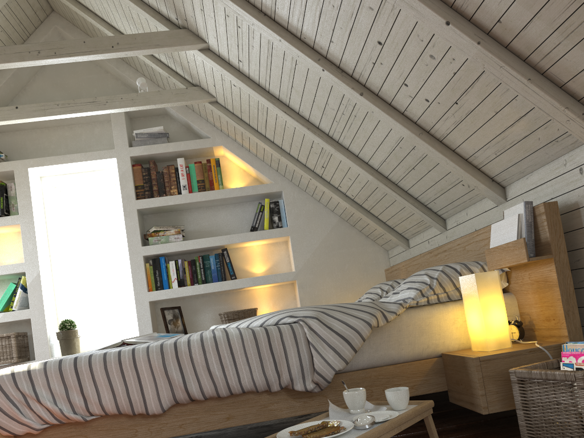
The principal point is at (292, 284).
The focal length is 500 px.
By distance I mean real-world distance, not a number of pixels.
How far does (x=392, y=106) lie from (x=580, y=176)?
0.74 m

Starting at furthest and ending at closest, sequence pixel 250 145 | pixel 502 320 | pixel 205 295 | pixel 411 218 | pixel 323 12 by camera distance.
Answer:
pixel 205 295, pixel 250 145, pixel 411 218, pixel 323 12, pixel 502 320

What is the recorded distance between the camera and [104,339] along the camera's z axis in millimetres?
3704

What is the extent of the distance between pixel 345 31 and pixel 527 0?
678 mm

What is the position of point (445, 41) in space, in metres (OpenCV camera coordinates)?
(0.44, -0.69, 1.42)

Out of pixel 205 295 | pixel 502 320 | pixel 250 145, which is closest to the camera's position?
pixel 502 320

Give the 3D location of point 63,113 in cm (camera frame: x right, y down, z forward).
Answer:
(-136, -102, 300)

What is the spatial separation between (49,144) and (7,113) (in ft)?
2.44

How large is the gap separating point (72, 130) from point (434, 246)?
2761mm

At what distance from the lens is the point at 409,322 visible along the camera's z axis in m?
1.75

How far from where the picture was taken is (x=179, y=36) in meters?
2.47

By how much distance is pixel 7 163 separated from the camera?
3.47 m

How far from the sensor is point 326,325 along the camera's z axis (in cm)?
164

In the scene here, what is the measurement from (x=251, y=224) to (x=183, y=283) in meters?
0.68

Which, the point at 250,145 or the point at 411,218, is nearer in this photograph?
the point at 411,218

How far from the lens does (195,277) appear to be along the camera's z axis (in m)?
3.55

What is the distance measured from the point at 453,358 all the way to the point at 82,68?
3.52 m

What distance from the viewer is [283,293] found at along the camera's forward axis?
375 centimetres

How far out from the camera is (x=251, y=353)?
1643mm

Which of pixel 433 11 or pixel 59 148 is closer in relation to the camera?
pixel 433 11

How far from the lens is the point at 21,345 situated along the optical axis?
3.44 meters

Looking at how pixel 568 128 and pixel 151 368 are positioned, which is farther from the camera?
pixel 151 368

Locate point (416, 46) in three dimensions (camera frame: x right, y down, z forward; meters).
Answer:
(0.39, -0.75, 1.57)
